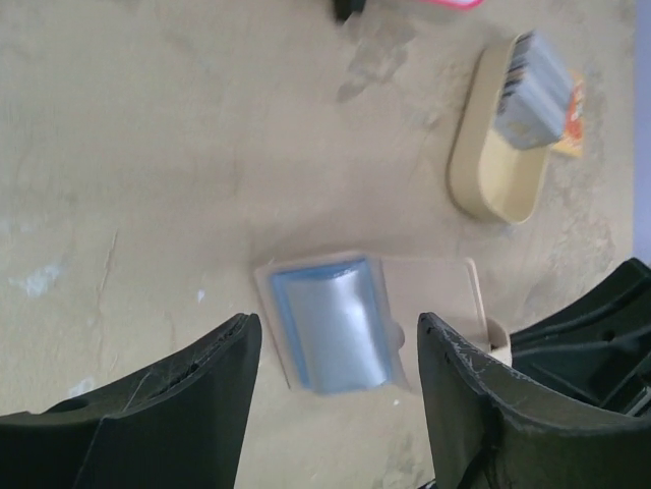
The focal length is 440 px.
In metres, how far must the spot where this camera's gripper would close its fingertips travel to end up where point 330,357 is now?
0.160

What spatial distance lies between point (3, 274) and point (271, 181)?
0.535 ft

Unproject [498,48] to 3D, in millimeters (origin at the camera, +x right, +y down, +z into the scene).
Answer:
(170, -192, 415)

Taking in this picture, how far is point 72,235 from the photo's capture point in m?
0.255

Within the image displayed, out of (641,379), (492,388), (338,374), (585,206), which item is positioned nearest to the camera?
(492,388)

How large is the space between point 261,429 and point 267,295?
99mm

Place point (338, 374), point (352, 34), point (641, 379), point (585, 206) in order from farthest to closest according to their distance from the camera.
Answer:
1. point (585, 206)
2. point (352, 34)
3. point (338, 374)
4. point (641, 379)

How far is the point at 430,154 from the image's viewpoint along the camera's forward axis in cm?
40.6

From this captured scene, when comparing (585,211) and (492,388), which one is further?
(585,211)

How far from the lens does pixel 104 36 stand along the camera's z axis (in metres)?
0.259

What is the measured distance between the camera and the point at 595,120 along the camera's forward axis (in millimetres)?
583

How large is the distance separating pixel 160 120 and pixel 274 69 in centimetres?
9.0

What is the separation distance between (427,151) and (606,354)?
9.19 inches

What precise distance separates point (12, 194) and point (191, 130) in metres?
0.102

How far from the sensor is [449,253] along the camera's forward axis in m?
0.426

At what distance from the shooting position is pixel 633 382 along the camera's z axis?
0.233 meters

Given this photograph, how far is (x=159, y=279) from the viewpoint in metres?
0.281

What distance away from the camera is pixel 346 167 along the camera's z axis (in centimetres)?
35.4

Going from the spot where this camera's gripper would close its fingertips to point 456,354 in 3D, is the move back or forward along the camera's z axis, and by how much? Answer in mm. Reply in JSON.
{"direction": "back", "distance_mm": 48}

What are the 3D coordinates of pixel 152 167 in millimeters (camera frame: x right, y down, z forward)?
(-105, -47, 276)

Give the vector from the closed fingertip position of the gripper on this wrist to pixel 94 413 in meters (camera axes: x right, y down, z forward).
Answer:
(-0.039, -0.001, -0.081)

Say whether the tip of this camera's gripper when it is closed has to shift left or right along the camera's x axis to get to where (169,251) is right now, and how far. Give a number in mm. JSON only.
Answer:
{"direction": "left", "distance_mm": 102}

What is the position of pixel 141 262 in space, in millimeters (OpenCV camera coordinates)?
(-111, 11, 275)

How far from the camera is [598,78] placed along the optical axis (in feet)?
1.912

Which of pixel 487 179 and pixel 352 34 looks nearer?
pixel 352 34

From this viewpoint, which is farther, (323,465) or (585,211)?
(585,211)

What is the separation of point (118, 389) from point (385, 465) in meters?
0.368
